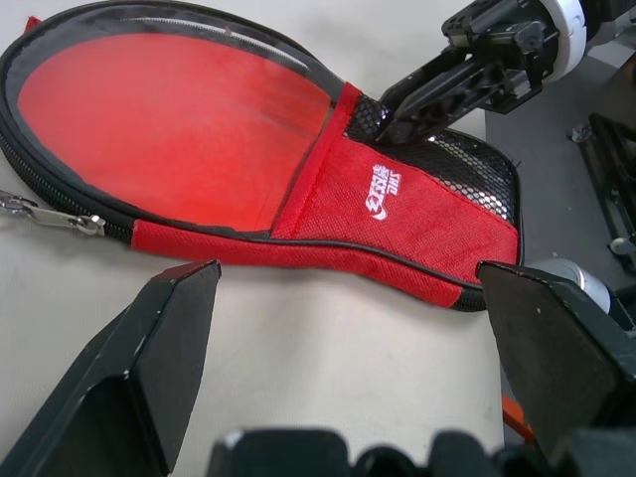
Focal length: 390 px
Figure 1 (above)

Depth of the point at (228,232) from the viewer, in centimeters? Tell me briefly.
Maybe 16.4 cm.
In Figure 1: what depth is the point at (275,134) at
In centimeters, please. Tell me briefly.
About 21.5 cm.
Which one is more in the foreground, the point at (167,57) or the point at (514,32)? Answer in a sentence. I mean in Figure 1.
The point at (514,32) is nearer.
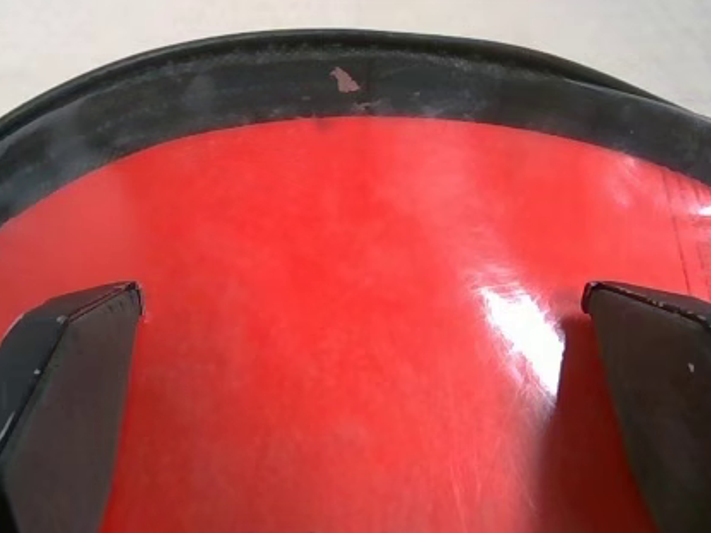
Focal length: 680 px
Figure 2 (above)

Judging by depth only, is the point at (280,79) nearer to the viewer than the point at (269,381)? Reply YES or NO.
NO
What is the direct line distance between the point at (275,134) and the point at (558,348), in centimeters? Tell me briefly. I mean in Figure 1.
About 17.8 cm apart.
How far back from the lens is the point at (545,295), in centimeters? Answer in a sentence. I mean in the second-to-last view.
I'd say 7.5 cm.
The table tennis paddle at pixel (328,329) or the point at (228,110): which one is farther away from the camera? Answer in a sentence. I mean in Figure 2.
That's the point at (228,110).
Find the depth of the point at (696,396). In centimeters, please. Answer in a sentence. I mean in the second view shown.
I'd say 7.8 cm.
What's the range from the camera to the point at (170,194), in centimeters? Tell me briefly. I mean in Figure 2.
Depth: 12.5 cm.
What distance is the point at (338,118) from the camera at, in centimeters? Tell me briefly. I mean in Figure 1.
22.3 cm from the camera.
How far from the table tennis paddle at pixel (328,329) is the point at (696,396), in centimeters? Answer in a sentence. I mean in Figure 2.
They're about 5.2 cm apart.
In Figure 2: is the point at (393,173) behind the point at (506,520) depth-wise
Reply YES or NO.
YES
